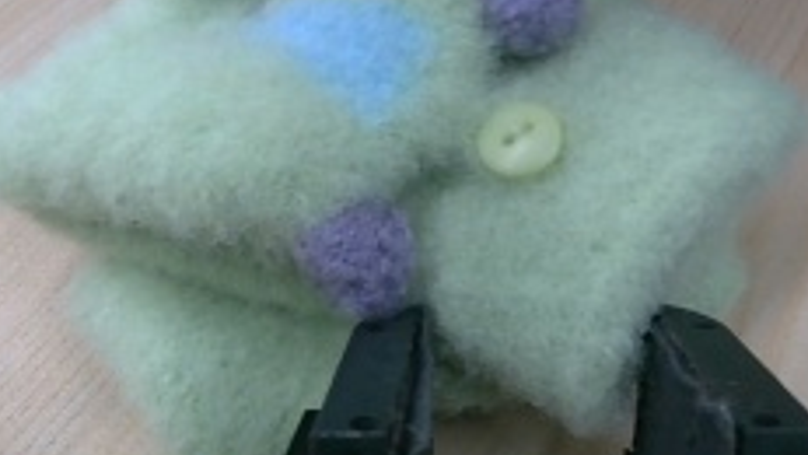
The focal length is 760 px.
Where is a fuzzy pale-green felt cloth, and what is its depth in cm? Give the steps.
Position in the image: (435, 169)
Endpoints: (42, 216), (800, 128)
Apparent span = √((800 − 42)² + (216 − 128)²) = 763 px
Physical span ≈ 9.6 cm
Depth = focal length × physical span / apparent span = 760 × 9.6 / 763 = 9.6 cm
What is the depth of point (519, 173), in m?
0.094
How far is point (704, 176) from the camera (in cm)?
9.3
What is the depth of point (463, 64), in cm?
9.3
